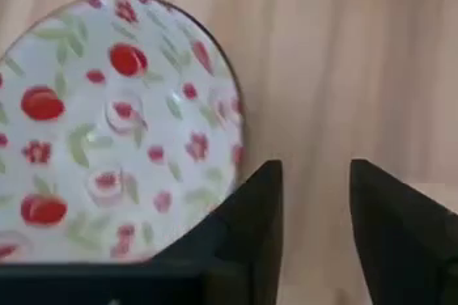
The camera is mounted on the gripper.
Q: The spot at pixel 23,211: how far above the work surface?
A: ~1.3 inches
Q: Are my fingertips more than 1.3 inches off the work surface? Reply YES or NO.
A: YES
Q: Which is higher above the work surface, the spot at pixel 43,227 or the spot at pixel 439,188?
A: The spot at pixel 43,227
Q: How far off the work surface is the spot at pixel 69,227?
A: ~0.8 inches
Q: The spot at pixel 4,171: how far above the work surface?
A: ~1.6 inches
